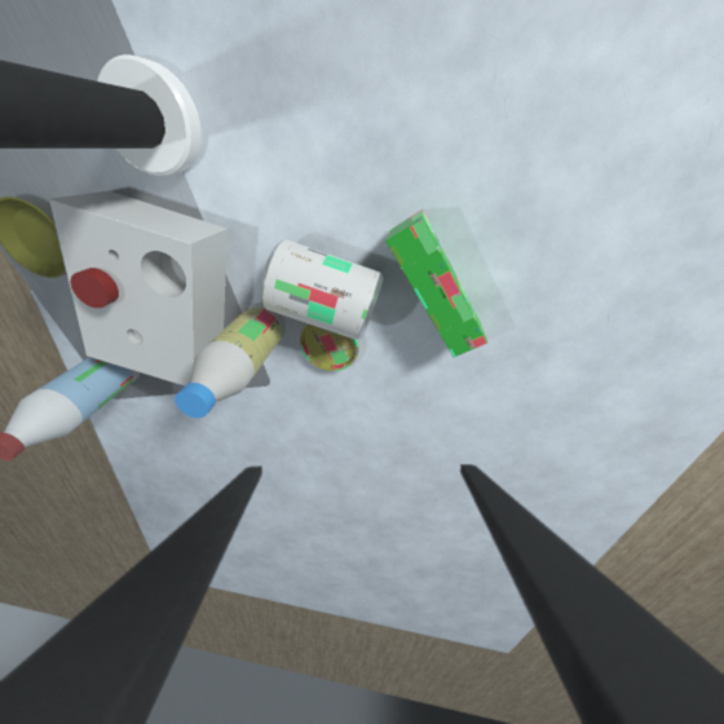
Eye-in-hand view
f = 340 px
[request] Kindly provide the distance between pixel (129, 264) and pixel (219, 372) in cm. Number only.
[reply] 14.7
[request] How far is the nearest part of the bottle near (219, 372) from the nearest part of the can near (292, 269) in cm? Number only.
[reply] 2.3
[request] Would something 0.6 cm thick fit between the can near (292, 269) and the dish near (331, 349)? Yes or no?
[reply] yes
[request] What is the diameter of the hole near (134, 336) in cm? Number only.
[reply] 2.0
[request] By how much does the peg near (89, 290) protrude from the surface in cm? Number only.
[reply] 1.5
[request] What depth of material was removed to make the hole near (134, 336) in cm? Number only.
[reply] 0.8
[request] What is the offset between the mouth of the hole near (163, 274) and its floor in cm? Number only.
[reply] 2.9
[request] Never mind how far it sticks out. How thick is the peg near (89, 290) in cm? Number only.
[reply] 3.8
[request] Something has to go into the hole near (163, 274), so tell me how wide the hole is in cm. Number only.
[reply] 4.7
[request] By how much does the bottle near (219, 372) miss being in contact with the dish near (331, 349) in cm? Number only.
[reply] 2.2
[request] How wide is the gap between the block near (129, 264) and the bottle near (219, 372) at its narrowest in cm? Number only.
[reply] 2.6
